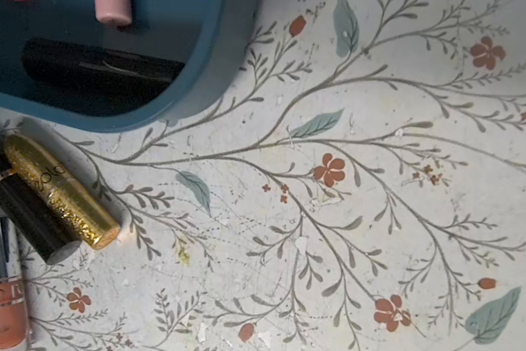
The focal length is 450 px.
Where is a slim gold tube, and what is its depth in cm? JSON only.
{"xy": [41, 170], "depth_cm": 23.6}
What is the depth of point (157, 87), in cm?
21.7
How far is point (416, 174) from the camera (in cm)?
22.5
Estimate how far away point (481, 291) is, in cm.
22.6
